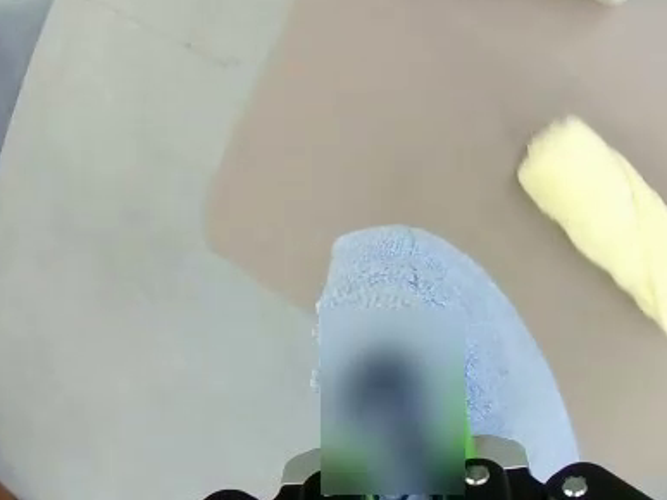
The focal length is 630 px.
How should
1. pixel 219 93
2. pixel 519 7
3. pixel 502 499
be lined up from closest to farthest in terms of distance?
pixel 502 499, pixel 519 7, pixel 219 93

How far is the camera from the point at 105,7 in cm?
154.1

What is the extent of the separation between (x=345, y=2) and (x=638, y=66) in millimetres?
291

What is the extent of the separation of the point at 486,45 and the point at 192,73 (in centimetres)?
115.7

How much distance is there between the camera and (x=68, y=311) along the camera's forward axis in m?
1.772

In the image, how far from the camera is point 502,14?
0.546 metres

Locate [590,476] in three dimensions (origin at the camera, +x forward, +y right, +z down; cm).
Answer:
(10.5, 4.8, 4.2)

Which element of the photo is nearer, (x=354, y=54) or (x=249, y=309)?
(x=354, y=54)

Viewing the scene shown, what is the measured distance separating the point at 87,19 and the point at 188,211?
0.611 meters

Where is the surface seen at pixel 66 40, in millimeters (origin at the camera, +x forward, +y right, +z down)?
(1578, -748, -586)

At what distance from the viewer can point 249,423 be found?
1.777 meters

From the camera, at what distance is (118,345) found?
1.775m

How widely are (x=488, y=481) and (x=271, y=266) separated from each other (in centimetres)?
51.3

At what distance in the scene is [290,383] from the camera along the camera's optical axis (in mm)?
1731

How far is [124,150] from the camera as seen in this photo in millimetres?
1629

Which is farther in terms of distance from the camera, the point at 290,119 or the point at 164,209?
the point at 164,209

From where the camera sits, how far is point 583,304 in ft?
1.932

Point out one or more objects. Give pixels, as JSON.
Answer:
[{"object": "periwinkle towel", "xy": [479, 330]}]
